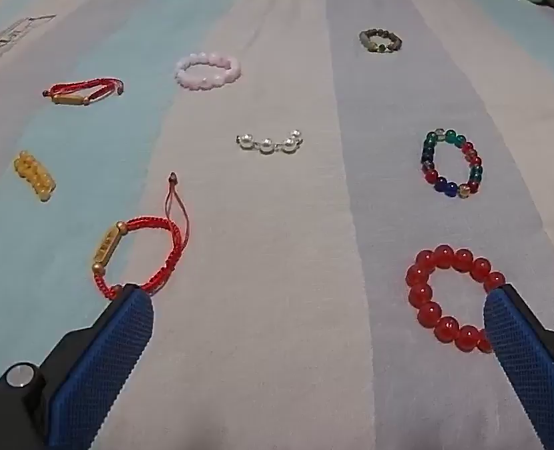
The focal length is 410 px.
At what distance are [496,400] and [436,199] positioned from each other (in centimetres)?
15.0

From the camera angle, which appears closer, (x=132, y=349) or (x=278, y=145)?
(x=132, y=349)

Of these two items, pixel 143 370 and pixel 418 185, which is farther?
pixel 418 185

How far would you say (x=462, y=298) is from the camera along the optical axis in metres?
0.228

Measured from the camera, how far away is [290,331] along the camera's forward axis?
0.223 meters

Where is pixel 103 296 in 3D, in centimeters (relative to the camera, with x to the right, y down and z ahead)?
(-10.8, 4.6, 23.7)

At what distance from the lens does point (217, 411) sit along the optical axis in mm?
195

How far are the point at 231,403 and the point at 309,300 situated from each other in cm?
7.5

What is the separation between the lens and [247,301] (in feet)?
0.773

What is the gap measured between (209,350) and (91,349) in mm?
140

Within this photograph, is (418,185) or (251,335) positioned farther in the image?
(418,185)

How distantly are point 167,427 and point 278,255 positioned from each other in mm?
123

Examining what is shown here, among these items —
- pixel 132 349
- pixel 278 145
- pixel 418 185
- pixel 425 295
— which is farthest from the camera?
pixel 278 145

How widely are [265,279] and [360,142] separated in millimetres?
145

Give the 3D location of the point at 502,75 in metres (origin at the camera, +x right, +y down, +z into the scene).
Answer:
(0.258, -0.169, 0.398)

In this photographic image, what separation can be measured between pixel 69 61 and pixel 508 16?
27.20 inches

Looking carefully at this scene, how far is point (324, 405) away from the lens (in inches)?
7.71

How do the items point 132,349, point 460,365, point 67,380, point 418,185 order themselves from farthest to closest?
point 418,185 > point 460,365 > point 132,349 > point 67,380

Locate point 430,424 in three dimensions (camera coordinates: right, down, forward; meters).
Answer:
(0.075, 0.106, 0.185)

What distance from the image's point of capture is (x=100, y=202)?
285 mm

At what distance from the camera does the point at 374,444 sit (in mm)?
182

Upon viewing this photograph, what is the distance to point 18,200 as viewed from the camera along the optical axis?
288 mm

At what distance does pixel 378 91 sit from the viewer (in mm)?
369
